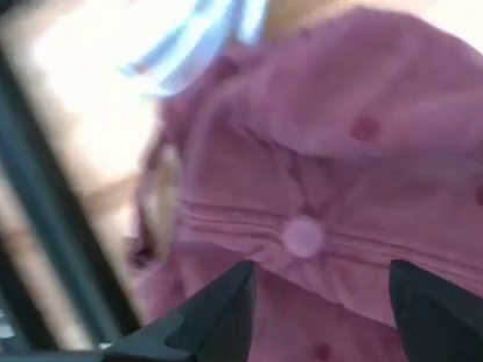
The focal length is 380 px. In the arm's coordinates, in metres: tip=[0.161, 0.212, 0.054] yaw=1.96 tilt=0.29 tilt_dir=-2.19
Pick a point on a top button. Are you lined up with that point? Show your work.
Top button: at (302, 228)
Spot straight below the gripper: (333, 252)
Gap right in the image: about -0.012 m
Gap up in the image: about 0.009 m
Image right, in the arm's axes = (cos(yaw), sin(yaw)) = (cos(1.96), sin(1.96)) = (-0.379, 0.925)
Image up, in the arm's axes = (-sin(yaw), cos(yaw)) = (-0.925, -0.379)
Move = gap right * image right + gap up * image up = -0.012 * (-0.379, 0.925) + 0.009 * (-0.925, -0.379) = (-0.004, -0.015) m
New position = tip + move = (0.161, 0.212) + (-0.004, -0.015) = (0.157, 0.197) m
Length of the move = sqrt((-0.004)^2 + (-0.015)^2) = 0.016 m
Lined up (within 0.02 m)? 0.016 < 0.02, so yes
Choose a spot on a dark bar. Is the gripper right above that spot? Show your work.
Dark bar: at (16, 140)
Spot straight below the gripper: (333, 252)
Gap right in the image: about -0.151 m
Gap up in the image: about 0.047 m
Image right, in the arm's axes = (cos(yaw), sin(yaw)) = (cos(1.96), sin(1.96)) = (-0.379, 0.925)
Image up, in the arm's axes = (-sin(yaw), cos(yaw)) = (-0.925, -0.379)
Move = gap right * image right + gap up * image up = -0.151 * (-0.379, 0.925) + 0.047 * (-0.925, -0.379) = (0.014, -0.157) m
New position = tip + move = (0.161, 0.212) + (0.014, -0.157) = (0.175, 0.055) m
Length of the move = sqrt(0.014^2 + (-0.157)^2) = 0.158 m
Lined up (within 0.02 m)? 0.158 >= 0.02, so no
